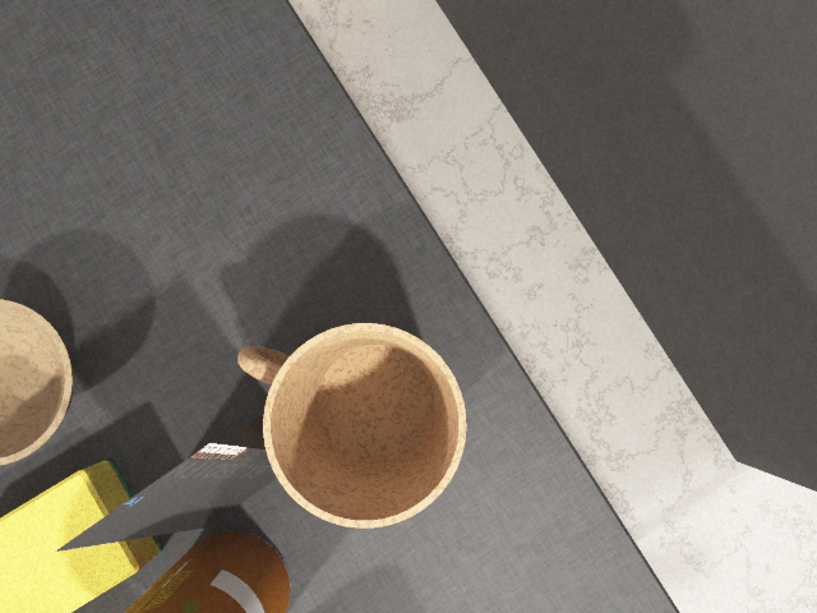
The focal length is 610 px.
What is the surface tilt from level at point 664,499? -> ~0°.
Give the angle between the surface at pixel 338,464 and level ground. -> ~85°.
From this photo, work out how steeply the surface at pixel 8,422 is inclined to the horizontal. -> ~55°.
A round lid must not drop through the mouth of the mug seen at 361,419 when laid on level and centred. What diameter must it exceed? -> ~80 mm.
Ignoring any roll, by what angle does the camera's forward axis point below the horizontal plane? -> ~87°.
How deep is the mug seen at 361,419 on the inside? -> ~87 mm.
